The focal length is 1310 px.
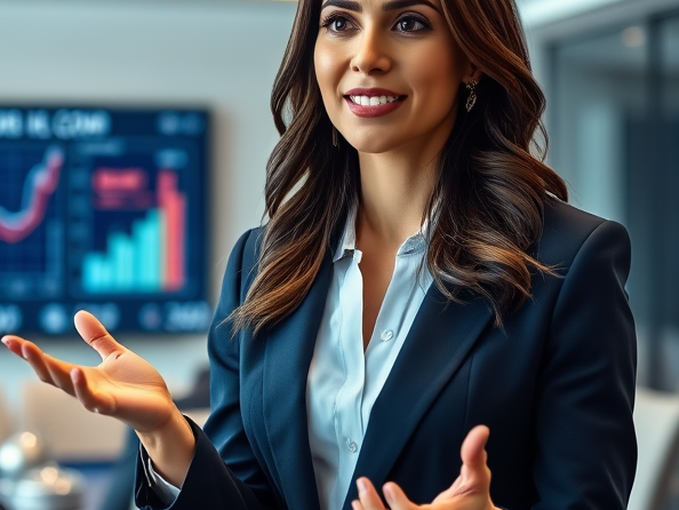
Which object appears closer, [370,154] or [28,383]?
[370,154]

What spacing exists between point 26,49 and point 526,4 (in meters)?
2.43

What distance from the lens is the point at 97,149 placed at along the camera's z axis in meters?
6.31

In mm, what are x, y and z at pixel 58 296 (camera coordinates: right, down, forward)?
(-1359, 201, 6256)

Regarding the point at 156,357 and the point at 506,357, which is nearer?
the point at 506,357

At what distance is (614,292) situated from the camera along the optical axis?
1407 mm

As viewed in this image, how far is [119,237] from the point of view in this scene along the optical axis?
6.35 metres

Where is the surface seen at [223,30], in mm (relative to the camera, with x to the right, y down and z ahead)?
(-584, -1129, 6584)

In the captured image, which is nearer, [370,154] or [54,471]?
[370,154]

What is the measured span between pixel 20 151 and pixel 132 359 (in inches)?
195

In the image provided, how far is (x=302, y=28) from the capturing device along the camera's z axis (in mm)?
1637

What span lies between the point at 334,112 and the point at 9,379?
5067 mm

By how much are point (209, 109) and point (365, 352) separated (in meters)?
5.14

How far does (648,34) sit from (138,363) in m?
4.90

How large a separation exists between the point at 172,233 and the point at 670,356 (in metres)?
2.42

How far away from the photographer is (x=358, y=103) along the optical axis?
1.53 m

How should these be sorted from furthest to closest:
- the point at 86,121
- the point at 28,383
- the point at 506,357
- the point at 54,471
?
1. the point at 86,121
2. the point at 28,383
3. the point at 54,471
4. the point at 506,357

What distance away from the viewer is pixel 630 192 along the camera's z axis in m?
6.17

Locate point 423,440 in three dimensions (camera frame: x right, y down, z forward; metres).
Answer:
(0.09, 0.20, 1.39)

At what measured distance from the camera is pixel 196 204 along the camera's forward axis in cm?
646

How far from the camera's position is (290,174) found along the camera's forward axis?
5.56ft

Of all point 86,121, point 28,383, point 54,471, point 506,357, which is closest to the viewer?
point 506,357

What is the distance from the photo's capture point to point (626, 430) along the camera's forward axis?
138 centimetres
